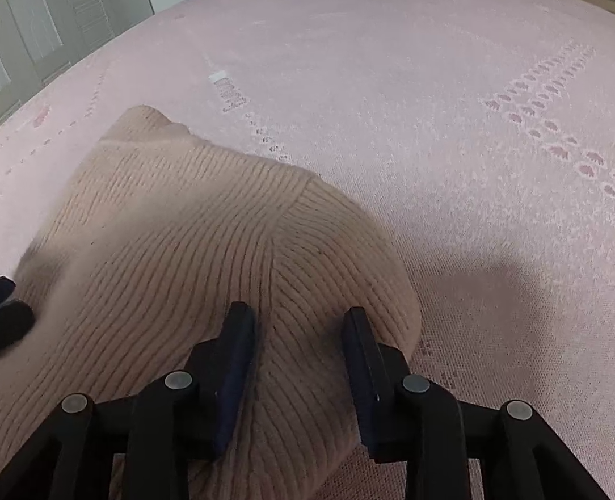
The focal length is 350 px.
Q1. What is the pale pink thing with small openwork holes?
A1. a bedspread

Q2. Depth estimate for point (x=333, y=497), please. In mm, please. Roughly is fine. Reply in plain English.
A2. Roughly 106 mm from the viewpoint.

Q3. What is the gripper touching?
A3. beige ribbed knit fabric

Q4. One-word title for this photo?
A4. Laundry

